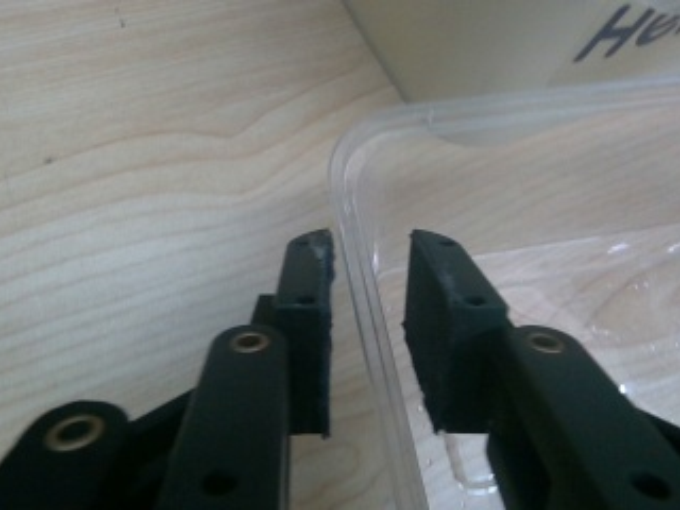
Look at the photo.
Tell me the distance from the camera to the spot at pixel 606,474. Roughly is fine. Answer in a sentence.
The distance from the camera to the spot at pixel 606,474 is 0.05 m.
Is the spot at pixel 3,173 further away from the camera than the spot at pixel 75,375? Reply YES or NO.
YES.
how far apart the spot at pixel 75,375 and the cream tub @ 470,41
Roughly is fine. Answer in a sentence.
The Euclidean distance from the spot at pixel 75,375 to the cream tub @ 470,41 measures 0.16 m.
Which is closer to the camera if you compare the spot at pixel 164,35 and the spot at pixel 30,173? Answer in a sentence.
Between the spot at pixel 164,35 and the spot at pixel 30,173, the one closer to the camera is the spot at pixel 30,173.
